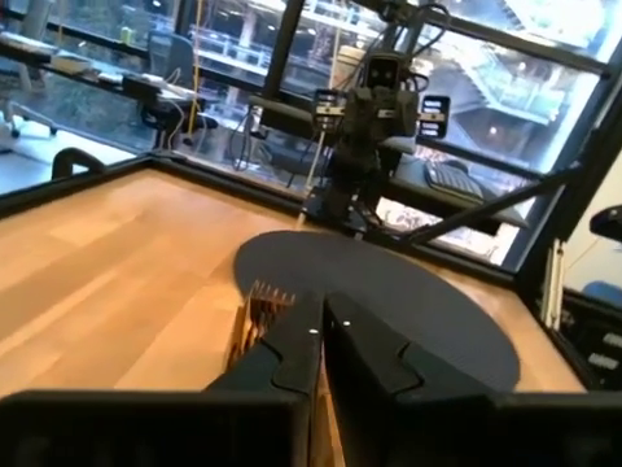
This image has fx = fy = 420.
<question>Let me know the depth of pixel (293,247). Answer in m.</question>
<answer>~0.639 metres</answer>
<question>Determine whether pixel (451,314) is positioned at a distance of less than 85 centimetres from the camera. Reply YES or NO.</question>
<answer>YES</answer>
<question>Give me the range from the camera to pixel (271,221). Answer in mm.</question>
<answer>~722 millimetres</answer>
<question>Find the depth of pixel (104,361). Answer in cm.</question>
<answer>~31.8 centimetres</answer>
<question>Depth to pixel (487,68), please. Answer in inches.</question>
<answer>~133.5 inches</answer>
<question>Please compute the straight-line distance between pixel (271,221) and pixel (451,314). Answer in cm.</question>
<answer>~32.2 centimetres</answer>
